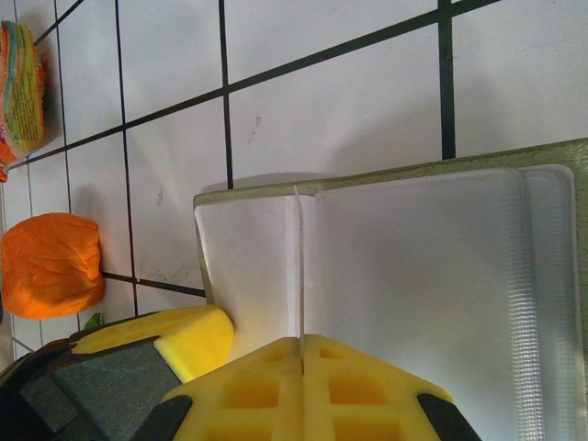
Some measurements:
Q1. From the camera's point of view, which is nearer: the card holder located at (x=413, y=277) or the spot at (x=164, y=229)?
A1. The card holder located at (x=413, y=277) is in front.

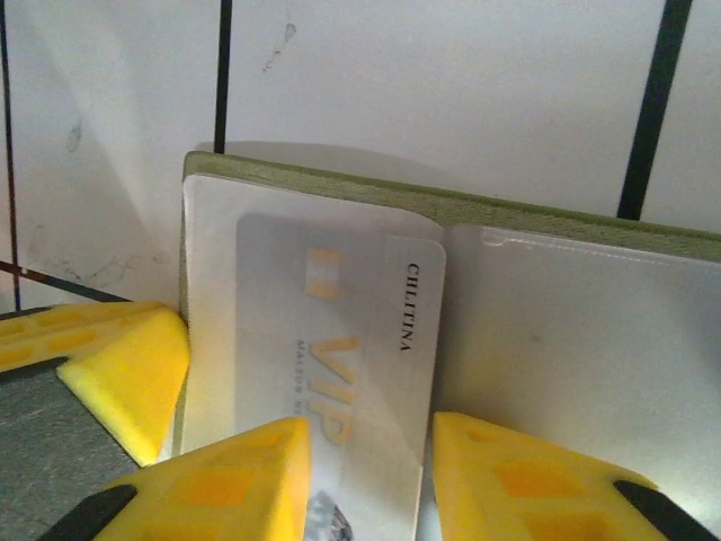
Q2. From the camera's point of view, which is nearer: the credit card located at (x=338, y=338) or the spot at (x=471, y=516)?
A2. The spot at (x=471, y=516) is in front.

